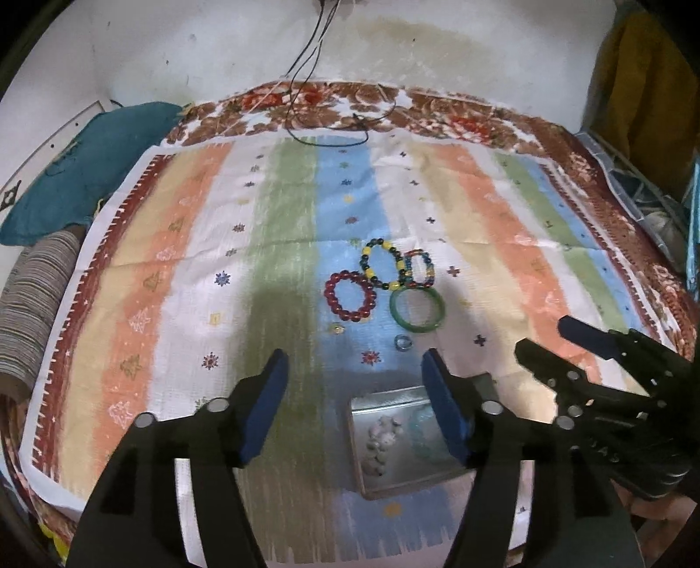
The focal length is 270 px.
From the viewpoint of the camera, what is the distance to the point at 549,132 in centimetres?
74.3

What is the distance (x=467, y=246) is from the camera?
16.23 inches

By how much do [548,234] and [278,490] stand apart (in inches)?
25.50

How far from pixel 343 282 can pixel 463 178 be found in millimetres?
402

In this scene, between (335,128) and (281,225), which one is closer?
(281,225)

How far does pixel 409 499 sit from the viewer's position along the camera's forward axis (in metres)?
0.203

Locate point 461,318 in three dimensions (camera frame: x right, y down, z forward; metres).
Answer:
(0.141, 0.040, 0.335)

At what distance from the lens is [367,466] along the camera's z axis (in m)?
0.226

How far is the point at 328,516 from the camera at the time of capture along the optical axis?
0.614 ft

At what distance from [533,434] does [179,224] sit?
0.532 m

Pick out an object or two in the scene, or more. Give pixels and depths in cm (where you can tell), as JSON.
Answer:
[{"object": "green bangle", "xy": [416, 308]}, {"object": "black cable", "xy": [333, 131]}, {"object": "floral bedspread", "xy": [438, 109], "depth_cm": 71.7}, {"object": "red bead bracelet", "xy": [350, 295]}, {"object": "teal pillow", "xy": [75, 184]}, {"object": "small multicolour bracelet", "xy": [418, 269]}]

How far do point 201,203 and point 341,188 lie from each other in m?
0.275

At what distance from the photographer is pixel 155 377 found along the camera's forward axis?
0.249 m

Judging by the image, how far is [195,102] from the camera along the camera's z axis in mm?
674

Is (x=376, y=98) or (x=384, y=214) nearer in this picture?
(x=384, y=214)

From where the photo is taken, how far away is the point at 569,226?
20.07 inches

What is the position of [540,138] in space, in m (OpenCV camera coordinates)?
(0.720, -0.581, 0.734)

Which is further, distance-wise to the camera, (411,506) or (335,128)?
(335,128)
